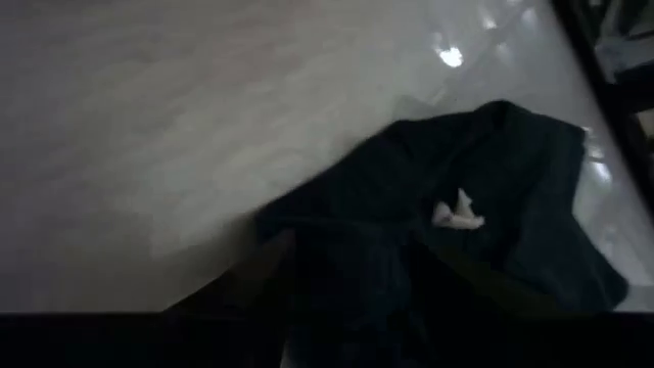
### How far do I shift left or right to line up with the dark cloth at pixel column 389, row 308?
right by 1.8 centimetres

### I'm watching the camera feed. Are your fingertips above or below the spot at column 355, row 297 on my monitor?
above

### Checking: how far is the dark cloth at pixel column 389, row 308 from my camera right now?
roughly 15.3 centimetres

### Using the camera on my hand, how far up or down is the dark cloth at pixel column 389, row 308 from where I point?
down by 5.0 centimetres

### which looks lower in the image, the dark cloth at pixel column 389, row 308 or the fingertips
the dark cloth at pixel column 389, row 308

